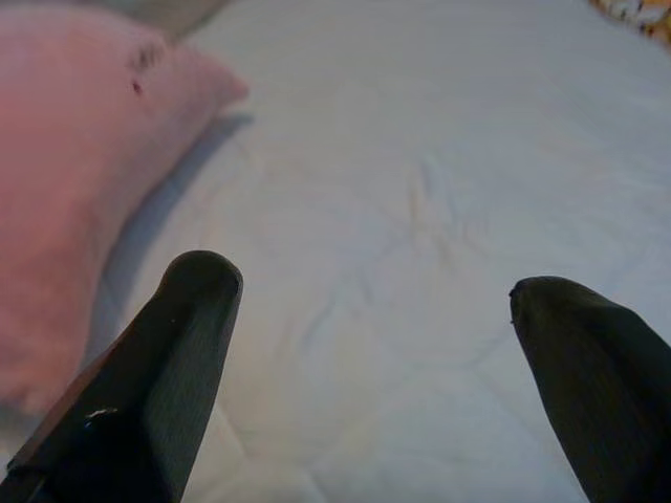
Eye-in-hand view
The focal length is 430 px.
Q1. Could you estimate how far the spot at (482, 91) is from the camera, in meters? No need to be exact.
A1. It's 0.56m away.

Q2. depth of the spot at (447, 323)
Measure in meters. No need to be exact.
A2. Somewhere near 0.29m.

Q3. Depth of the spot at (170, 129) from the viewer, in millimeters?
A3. It's roughly 349mm from the lens.

